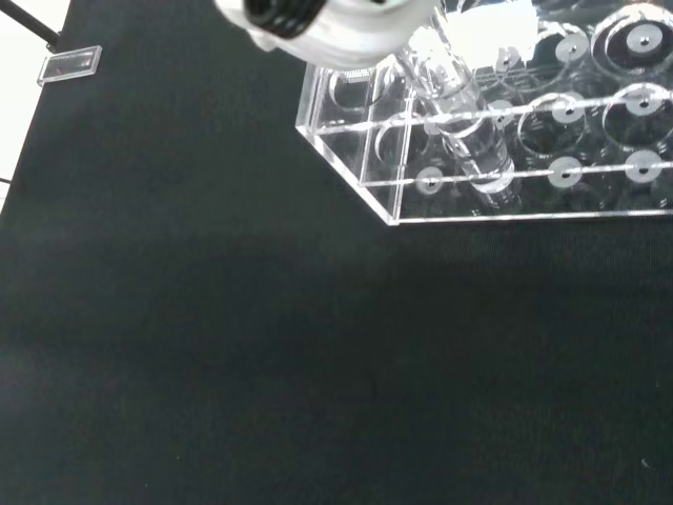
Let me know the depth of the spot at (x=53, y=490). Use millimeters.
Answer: 272 millimeters
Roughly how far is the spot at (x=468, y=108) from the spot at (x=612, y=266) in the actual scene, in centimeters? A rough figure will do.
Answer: 7 centimeters
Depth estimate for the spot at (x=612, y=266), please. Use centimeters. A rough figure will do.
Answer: 21 centimeters
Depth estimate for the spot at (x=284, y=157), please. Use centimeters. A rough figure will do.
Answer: 28 centimeters
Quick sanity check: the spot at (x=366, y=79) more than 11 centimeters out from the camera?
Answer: yep
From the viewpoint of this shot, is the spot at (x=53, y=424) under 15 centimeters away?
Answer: nope
